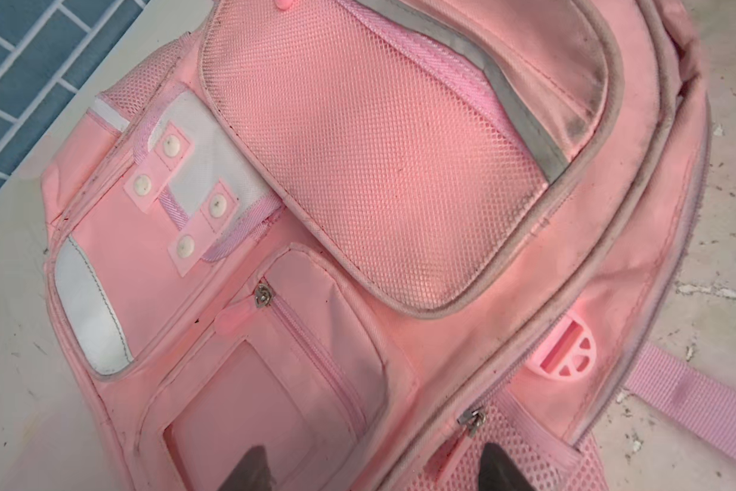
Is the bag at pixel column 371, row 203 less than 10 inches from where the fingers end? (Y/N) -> Y
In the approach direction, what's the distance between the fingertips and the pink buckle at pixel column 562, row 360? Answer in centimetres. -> around 7.8 centimetres
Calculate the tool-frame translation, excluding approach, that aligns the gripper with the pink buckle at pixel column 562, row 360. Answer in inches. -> 3.6 inches right and 1.8 inches down
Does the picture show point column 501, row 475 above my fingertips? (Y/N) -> N
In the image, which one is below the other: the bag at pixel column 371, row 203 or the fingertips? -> the fingertips
